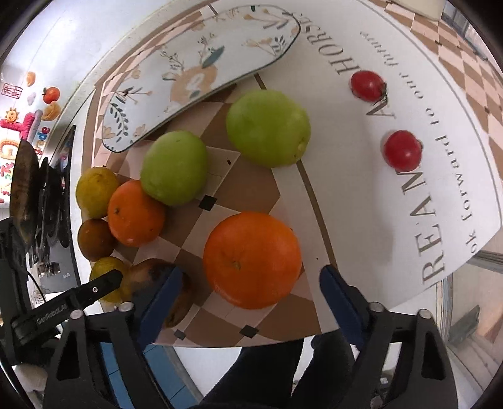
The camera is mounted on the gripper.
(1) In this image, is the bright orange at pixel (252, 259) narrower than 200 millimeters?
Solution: Yes.
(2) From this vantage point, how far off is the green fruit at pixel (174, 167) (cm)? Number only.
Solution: 13
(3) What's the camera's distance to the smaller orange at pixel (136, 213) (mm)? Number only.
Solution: 142
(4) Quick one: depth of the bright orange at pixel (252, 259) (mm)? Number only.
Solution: 109
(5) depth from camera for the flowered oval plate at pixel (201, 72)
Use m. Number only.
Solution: 0.17
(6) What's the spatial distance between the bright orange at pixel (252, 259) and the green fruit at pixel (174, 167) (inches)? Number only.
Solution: 3
